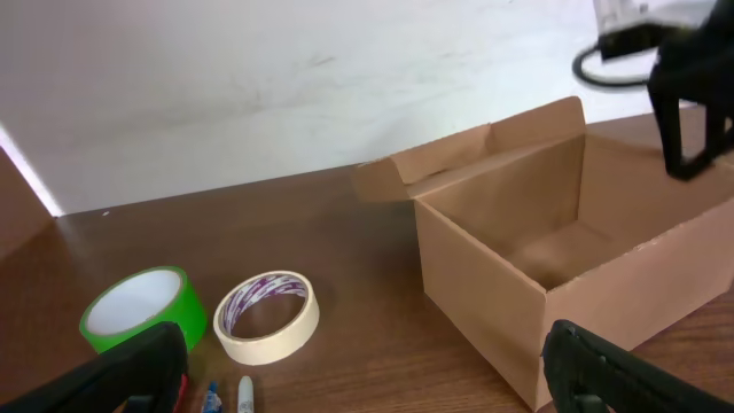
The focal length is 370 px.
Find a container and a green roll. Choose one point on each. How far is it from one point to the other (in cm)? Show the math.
Container: pixel (551, 264), depth: about 34.7 cm
Green roll: pixel (138, 310), depth: about 35.4 cm
Offset across the image: about 39.5 cm
Depth offset = 35.4 - 34.7 = 0.7 cm
Straight-line distance = sqrt(offset across the image^2 + depth offset^2) = sqrt(39.5^2 + 0.7^2) = 39.5 cm
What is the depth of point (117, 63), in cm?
53.5
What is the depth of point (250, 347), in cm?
29.7
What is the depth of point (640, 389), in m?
0.063
